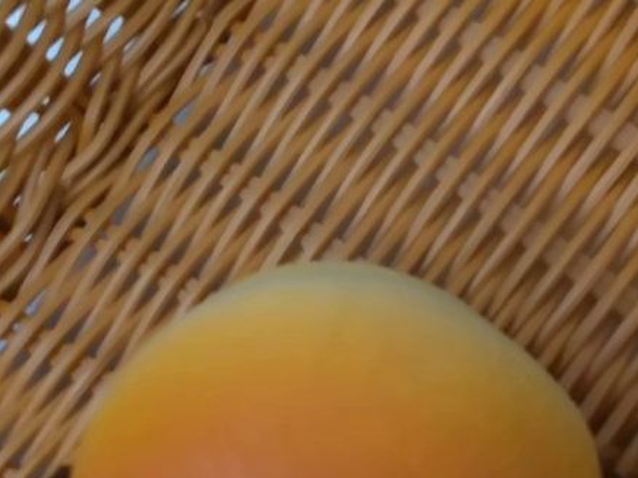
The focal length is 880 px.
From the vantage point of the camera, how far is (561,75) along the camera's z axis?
167 mm

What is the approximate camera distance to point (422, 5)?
0.565 feet

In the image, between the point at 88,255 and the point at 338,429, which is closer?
the point at 338,429

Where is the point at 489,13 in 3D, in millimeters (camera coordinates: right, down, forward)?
(32, -42, 169)

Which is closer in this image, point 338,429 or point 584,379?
point 338,429

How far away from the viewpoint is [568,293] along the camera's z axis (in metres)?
0.157

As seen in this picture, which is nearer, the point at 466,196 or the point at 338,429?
the point at 338,429

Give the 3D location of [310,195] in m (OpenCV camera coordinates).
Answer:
(-0.002, -0.008, 0.166)

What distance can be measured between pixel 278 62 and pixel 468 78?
0.036m

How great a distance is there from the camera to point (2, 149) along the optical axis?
15.7cm

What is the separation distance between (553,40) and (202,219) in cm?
7.3

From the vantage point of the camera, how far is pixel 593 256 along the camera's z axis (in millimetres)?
159

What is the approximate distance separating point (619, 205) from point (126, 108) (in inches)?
3.64

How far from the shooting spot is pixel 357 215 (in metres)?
0.163

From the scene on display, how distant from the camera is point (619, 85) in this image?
0.539 feet

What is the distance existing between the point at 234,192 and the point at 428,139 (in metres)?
0.037

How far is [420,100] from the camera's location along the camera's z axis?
16.7 cm

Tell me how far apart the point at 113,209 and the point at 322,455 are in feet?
0.323

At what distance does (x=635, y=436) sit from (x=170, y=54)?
0.356 feet

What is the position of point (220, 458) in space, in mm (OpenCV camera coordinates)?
(-10, 21, 85)

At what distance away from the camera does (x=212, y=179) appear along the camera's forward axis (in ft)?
0.550
